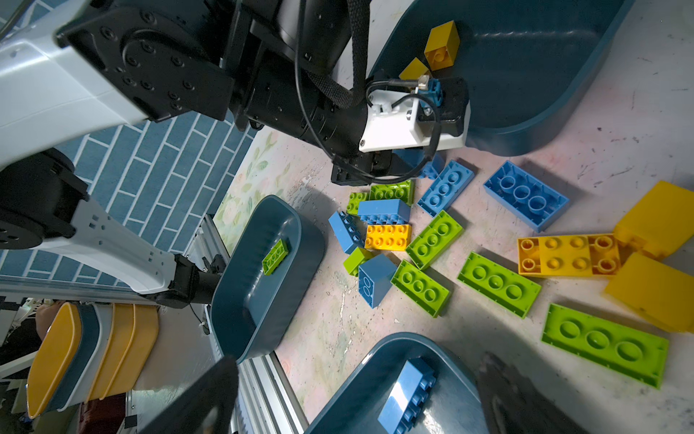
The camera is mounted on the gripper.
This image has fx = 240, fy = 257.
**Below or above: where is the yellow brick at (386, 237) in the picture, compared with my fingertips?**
above

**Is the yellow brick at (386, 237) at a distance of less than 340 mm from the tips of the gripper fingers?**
yes

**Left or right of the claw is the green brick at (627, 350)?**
right

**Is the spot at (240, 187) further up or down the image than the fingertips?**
up

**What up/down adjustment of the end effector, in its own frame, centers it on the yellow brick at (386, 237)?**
down by 70 mm

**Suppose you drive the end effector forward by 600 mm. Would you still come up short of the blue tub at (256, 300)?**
no

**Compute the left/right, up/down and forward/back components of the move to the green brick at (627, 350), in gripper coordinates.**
right by 197 mm / down by 63 mm / forward by 54 mm

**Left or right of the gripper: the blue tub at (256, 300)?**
left

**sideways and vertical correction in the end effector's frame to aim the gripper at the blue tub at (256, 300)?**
left by 184 mm / down by 249 mm

